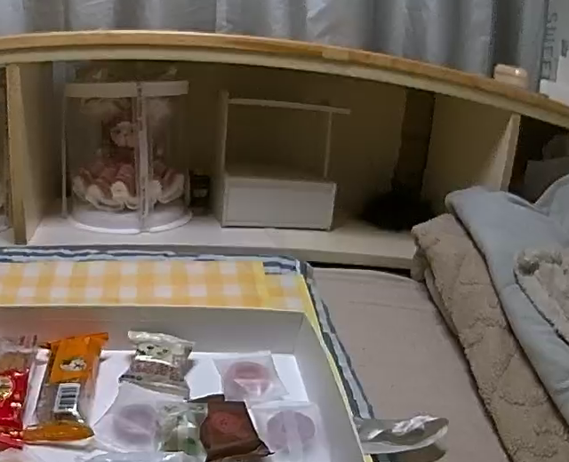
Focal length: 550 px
Along the viewing direction, how far away is point x=356, y=191?
Answer:
98.7 centimeters
Along the viewing direction, how far away is the crumpled silver wrapper near x=404, y=432?
Answer:
45.5 centimeters
Along the viewing direction, how far away is the orange bar near x=68, y=390?
Answer:
39.8 centimeters
